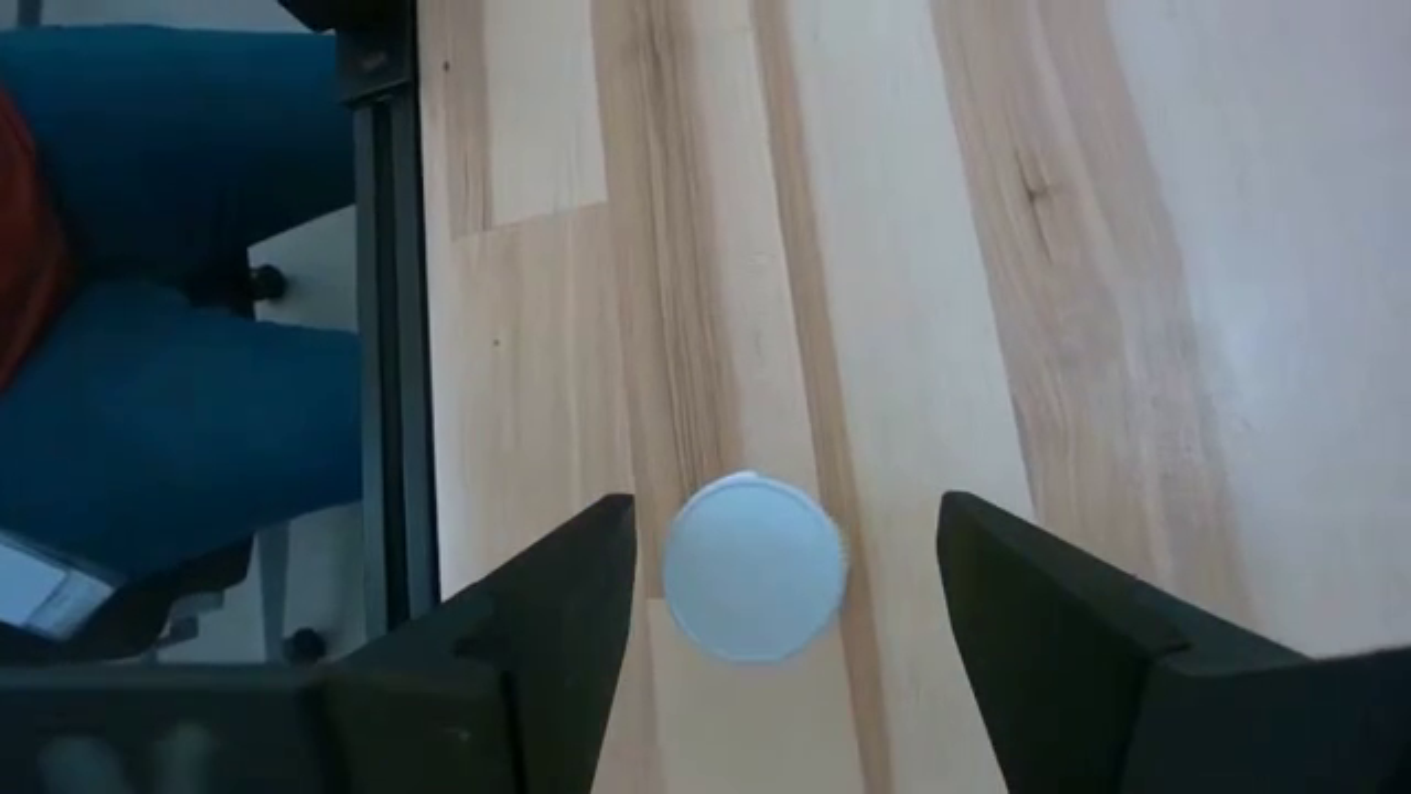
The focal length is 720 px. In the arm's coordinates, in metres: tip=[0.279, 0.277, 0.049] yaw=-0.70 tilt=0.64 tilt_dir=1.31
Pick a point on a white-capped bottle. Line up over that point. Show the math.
White-capped bottle: at (752, 567)
Going straight down, the gripper lands at: (779, 522)
Offset right in the image: about -0.002 m
Offset up in the image: about -0.007 m
Image right, in the arm's axes = (cos(yaw), sin(yaw)) = (cos(-0.70), sin(-0.70)) = (0.765, -0.644)
Image up, in the arm's axes = (-sin(yaw), cos(yaw)) = (0.644, 0.765)
Move = offset right * image right + offset up * image up = -0.002 * (0.765, -0.644) + (-0.007) * (0.644, 0.765) = (-0.006, -0.004) m
New position = tip + move = (0.279, 0.277) + (-0.006, -0.004) = (0.273, 0.273) m
Length of the move = sqrt((-0.006)^2 + (-0.004)^2) = 0.007 m
Lined up before the move (within 0.02 m)? 0.007 < 0.02, so yes
